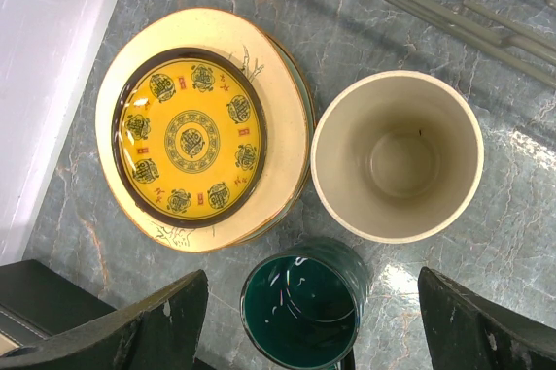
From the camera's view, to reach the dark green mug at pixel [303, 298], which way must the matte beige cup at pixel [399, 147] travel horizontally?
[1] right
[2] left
[2] left
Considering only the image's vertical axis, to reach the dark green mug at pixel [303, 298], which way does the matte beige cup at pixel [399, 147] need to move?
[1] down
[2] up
[1] down
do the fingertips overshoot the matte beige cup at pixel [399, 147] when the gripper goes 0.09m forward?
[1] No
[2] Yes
[1] No
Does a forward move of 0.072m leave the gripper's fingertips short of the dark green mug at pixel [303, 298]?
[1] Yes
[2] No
[1] Yes
